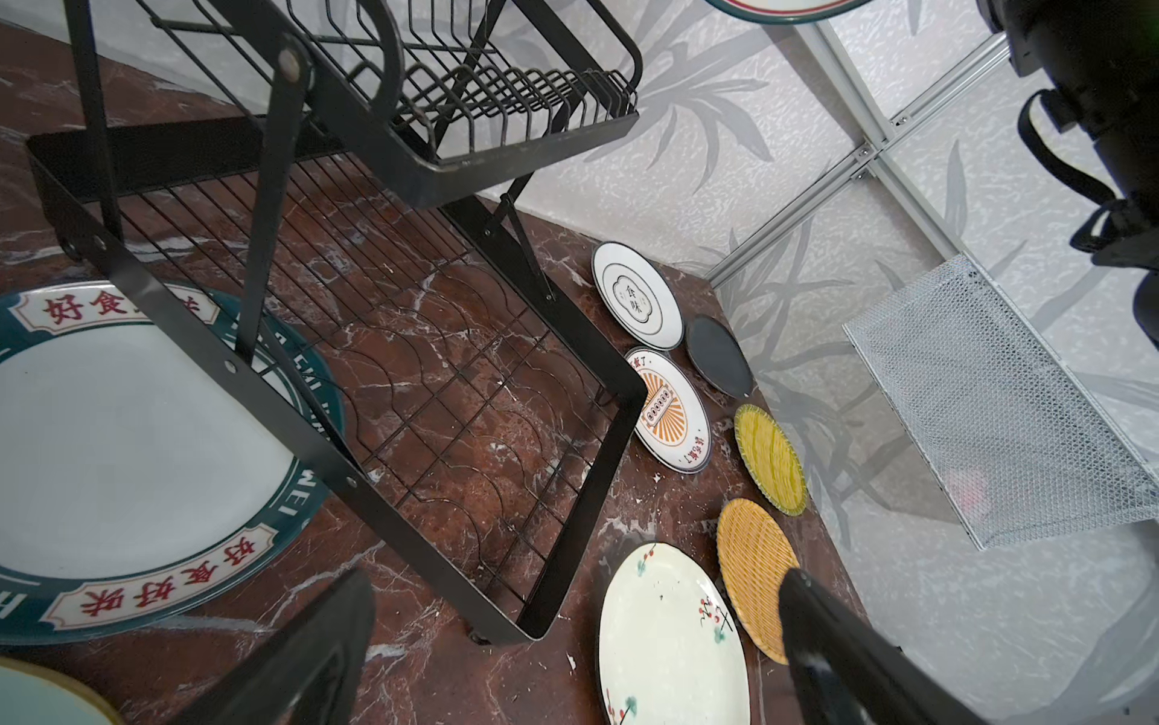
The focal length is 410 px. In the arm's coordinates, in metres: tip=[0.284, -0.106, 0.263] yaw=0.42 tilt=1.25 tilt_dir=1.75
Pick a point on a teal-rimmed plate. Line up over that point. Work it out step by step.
Teal-rimmed plate: at (125, 440)
Spot straight below the gripper: (339, 676)
Gap right in the picture ≈ -0.156 m
Gap up in the picture ≈ 0.099 m
Picture right, in the arm's axes = (cos(yaw), sin(yaw)) = (cos(0.42), sin(0.42)) = (0.913, 0.408)
Picture up, in the arm's axes = (-sin(yaw), cos(yaw)) = (-0.408, 0.913)
Move = gap right * picture right + gap up * picture up = -0.156 * (0.913, 0.408) + 0.099 * (-0.408, 0.913) = (-0.183, 0.027) m
New position = tip + move = (0.284, -0.106) + (-0.183, 0.027) = (0.101, -0.079) m
Length of the move = sqrt((-0.183)^2 + 0.027^2) = 0.185 m
Lined up to begin with (within 0.02 m)? 0.185 >= 0.02, so no
